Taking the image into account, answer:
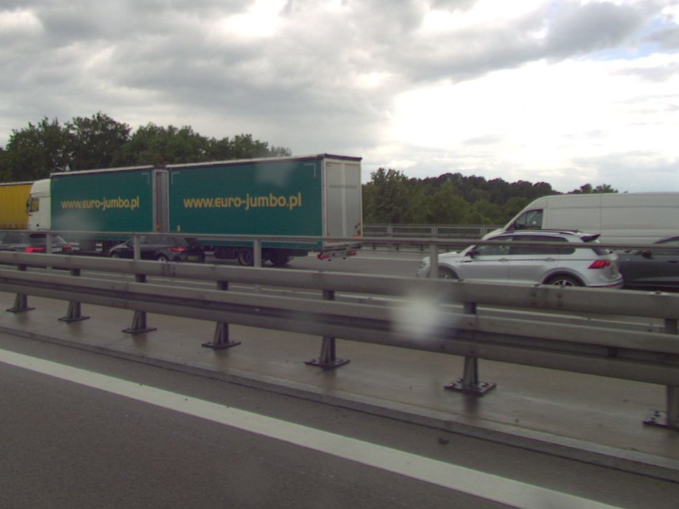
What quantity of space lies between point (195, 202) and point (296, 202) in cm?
502

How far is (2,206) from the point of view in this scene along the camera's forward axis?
3953 centimetres

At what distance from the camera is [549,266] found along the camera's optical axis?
576 inches

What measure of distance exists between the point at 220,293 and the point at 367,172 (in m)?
14.2

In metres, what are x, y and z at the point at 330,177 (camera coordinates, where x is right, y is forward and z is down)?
(-0.33, 21.59, -2.50)

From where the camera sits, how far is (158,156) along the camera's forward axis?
71783 millimetres

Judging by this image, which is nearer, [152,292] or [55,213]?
[152,292]

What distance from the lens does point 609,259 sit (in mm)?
14138

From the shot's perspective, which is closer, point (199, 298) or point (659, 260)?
point (199, 298)

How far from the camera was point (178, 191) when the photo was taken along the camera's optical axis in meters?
25.5

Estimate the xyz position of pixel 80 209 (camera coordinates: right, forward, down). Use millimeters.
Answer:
(-12247, 28968, -2010)

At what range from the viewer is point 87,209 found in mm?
28784

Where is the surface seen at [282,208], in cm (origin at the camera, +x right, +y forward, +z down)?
(-206, 2269, -158)

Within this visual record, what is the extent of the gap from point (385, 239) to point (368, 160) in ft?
55.4

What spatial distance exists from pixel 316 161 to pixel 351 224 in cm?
240

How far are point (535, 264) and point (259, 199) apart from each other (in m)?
11.2

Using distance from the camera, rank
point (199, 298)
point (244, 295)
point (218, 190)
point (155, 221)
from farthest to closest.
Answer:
point (155, 221), point (218, 190), point (199, 298), point (244, 295)

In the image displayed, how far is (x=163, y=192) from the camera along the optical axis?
26384 mm

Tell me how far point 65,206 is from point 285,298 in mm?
23866

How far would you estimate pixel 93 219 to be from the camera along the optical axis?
93.8 ft

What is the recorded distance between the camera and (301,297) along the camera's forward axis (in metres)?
9.46

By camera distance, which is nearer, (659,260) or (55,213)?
(659,260)

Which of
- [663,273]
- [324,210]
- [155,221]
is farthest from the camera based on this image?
[155,221]
